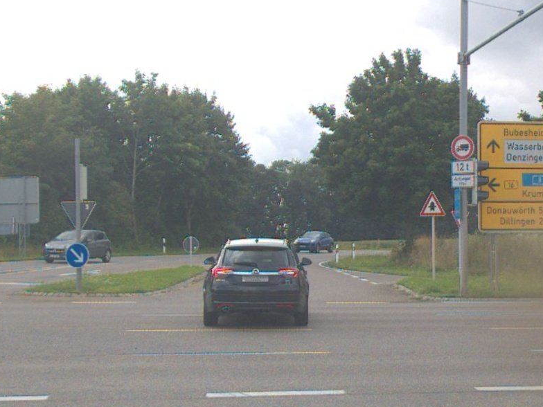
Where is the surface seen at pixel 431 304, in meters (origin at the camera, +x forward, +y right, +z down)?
(24.73, 3.55, 2.14)

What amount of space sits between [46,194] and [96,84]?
13.4 meters

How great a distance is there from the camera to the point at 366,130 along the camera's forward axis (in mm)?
59039

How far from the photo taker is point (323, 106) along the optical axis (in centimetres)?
6168

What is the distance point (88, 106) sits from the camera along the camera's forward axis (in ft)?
267

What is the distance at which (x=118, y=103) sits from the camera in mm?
81345

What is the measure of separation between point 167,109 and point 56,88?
27.8ft

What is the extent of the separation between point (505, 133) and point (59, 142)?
40.7 m

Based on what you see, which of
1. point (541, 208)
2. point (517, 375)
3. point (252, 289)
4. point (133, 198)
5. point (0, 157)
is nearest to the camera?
point (517, 375)

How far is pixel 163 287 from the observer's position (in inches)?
1205

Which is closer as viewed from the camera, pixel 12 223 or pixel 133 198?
pixel 12 223

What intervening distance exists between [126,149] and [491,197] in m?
54.8

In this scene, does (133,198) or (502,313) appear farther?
(133,198)

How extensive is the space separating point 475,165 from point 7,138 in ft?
152

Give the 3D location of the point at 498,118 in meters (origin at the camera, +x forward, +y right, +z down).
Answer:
(29.41, 6.02, -2.17)

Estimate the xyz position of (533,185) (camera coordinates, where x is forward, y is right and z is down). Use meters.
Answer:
(29.37, 6.98, -0.49)

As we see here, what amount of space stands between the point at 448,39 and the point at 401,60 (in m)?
31.7

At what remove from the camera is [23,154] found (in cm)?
6722

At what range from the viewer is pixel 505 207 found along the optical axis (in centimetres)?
2929

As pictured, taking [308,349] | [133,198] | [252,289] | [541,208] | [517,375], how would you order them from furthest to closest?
[133,198] > [541,208] > [252,289] > [308,349] > [517,375]

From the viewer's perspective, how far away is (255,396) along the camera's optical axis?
37.1ft

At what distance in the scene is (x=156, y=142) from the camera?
80.8 m

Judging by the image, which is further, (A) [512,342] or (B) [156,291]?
(B) [156,291]
